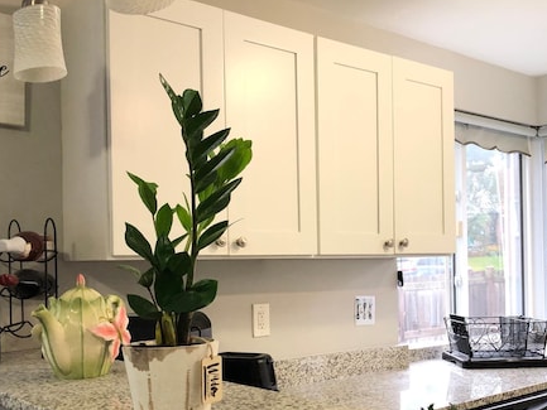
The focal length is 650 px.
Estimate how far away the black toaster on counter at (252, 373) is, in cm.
184.2
